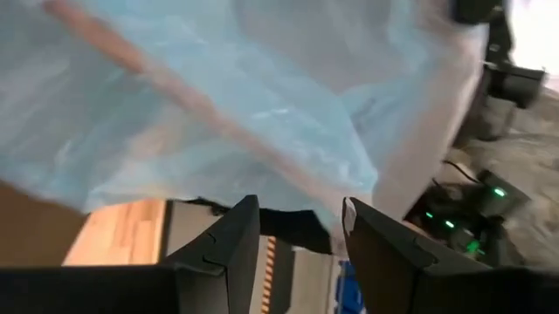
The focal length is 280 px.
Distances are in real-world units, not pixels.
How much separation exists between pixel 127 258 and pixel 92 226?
0.08 m

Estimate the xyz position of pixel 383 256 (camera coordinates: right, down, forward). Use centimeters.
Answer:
(2.7, 2.6, 7.4)

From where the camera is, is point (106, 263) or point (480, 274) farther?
point (106, 263)

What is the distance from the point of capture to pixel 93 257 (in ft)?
1.30

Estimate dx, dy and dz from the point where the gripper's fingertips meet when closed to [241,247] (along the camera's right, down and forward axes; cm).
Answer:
(-2.0, 0.2, -4.1)

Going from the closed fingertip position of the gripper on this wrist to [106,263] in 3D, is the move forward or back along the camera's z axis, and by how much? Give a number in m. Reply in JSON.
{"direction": "forward", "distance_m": 0.305}

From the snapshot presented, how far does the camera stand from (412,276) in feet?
0.20

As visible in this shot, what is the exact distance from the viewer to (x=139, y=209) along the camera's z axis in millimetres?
452

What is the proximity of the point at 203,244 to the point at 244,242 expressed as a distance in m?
0.01

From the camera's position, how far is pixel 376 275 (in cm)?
7.8

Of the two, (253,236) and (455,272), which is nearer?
(455,272)

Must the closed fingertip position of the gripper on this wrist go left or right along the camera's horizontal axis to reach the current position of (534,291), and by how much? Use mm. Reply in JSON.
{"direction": "right", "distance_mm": 23}

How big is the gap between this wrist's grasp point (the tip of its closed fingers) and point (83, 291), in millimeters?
83

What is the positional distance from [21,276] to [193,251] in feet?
0.10

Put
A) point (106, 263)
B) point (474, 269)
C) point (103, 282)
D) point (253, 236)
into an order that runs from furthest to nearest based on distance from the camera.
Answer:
point (106, 263), point (253, 236), point (474, 269), point (103, 282)

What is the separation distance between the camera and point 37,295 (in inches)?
1.36

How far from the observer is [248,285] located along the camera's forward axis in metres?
0.08

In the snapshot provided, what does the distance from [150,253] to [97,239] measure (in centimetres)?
9.9

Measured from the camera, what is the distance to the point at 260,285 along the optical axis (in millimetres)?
2197

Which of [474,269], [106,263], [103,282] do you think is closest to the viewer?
[103,282]

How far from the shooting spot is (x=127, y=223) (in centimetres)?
43.8

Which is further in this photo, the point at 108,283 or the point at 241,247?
the point at 241,247

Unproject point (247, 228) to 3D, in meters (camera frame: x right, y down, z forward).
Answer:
(-0.009, 0.018, 0.075)

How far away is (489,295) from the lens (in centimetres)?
4.3

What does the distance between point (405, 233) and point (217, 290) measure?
0.05m

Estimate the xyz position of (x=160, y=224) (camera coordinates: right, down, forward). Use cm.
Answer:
(-21.0, 11.3, 48.8)

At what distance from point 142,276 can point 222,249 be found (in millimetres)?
30
